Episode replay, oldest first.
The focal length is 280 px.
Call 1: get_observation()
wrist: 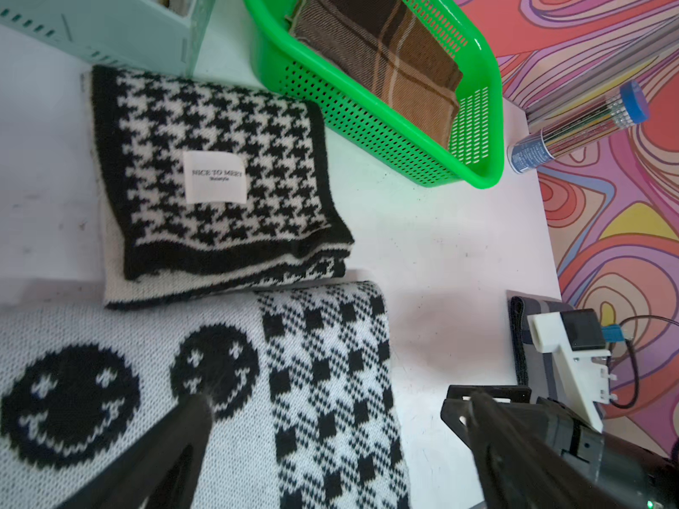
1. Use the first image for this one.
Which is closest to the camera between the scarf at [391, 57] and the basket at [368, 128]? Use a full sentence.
Depth-wise, of the scarf at [391, 57] and the basket at [368, 128], the nearer is the basket.
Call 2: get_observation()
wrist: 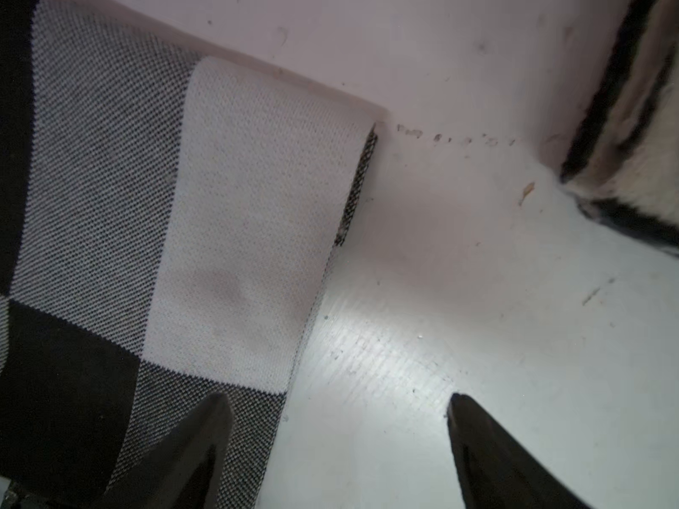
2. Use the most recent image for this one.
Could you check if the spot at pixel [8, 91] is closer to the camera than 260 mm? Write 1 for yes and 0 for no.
1
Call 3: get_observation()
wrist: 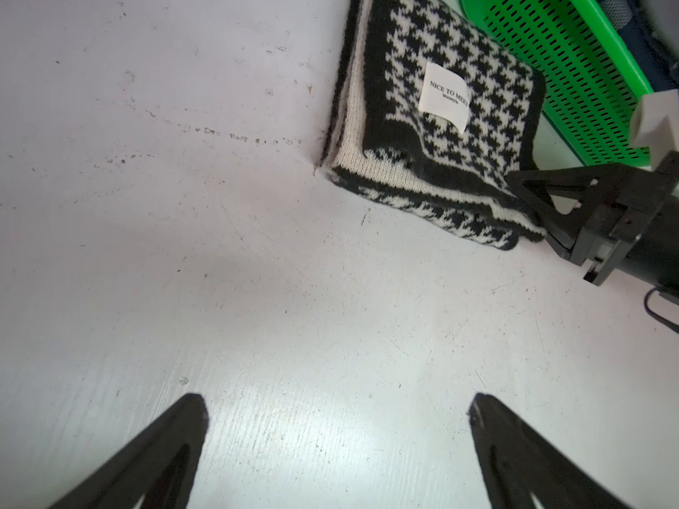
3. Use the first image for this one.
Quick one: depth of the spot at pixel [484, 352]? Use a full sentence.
Along the camera's viewing axis, the spot at pixel [484, 352] is 449 mm out.
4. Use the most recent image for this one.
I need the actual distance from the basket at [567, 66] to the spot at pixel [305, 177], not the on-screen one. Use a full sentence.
The spot at pixel [305, 177] lies at a distance from the basket at [567, 66] of about 309 mm.
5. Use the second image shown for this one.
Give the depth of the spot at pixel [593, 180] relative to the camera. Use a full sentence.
The distance between the lens and the spot at pixel [593, 180] is 101 mm.
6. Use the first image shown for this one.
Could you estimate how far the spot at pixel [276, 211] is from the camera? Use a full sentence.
The z-distance from the camera to the spot at pixel [276, 211] is 262 mm.
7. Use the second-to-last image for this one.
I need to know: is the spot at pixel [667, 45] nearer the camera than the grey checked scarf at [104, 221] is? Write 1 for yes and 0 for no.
1
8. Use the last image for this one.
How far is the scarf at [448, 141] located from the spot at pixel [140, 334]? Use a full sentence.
The straight-line distance between the scarf at [448, 141] and the spot at pixel [140, 334] is 256 mm.
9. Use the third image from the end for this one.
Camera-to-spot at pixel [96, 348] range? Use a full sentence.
Along the camera's viewing axis, the spot at pixel [96, 348] is 178 mm out.
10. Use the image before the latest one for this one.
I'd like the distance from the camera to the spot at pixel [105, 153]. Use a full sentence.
The camera sees the spot at pixel [105, 153] at a depth of 116 mm.
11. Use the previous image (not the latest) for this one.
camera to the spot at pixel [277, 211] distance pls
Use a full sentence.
Along the camera's viewing axis, the spot at pixel [277, 211] is 120 mm out.
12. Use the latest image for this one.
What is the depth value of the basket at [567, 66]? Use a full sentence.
The distance between the camera and the basket at [567, 66] comes out to 303 mm.
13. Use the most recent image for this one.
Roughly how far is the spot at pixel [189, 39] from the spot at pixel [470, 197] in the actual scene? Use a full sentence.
The distance separating the spot at pixel [189, 39] and the spot at pixel [470, 197] is roughly 239 mm.
